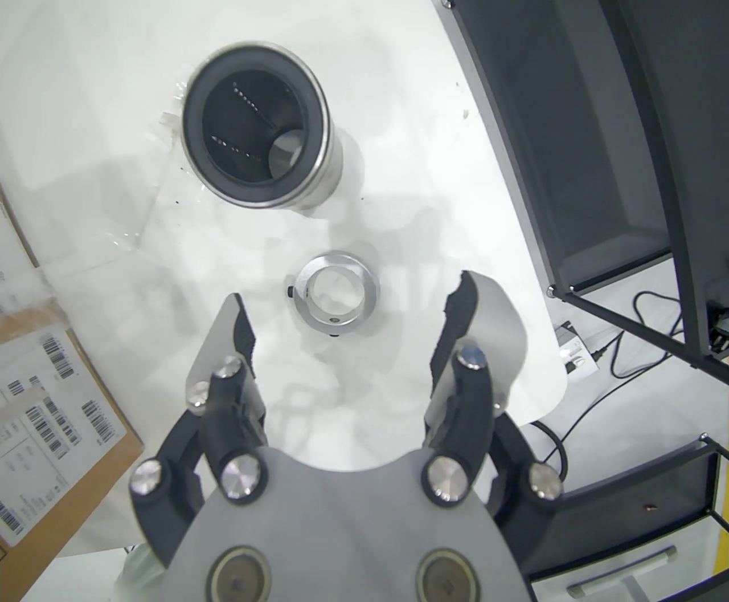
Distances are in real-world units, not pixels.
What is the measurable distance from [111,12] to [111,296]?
17.3 cm

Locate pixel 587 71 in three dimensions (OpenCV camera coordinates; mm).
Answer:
(517, -468, 514)

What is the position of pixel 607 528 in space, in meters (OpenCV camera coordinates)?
(0.906, 0.840, 0.795)

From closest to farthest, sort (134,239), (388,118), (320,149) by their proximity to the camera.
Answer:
(320,149)
(388,118)
(134,239)

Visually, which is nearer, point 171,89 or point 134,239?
point 171,89

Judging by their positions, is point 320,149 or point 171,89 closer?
point 320,149

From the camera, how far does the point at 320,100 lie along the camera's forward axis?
0.083 metres

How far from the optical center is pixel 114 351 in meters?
0.195

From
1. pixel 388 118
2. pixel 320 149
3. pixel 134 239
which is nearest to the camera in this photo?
pixel 320 149

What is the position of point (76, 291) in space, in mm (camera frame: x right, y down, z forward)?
(-194, 2, 183)

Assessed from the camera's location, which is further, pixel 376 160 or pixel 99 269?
pixel 99 269

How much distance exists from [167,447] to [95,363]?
19.1 cm

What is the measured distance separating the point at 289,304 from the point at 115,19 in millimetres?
192

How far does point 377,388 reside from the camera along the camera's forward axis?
0.189 m

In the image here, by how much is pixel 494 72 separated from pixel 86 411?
85.0cm

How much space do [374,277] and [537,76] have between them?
716mm

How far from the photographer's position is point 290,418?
7.91 inches

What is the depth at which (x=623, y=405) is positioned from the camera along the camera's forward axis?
0.754 m

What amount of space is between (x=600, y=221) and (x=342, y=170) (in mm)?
763

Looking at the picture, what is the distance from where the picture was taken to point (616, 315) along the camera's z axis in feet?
1.595

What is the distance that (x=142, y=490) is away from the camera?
0.210 feet

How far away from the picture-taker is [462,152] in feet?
0.471

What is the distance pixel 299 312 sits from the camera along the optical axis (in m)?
0.163
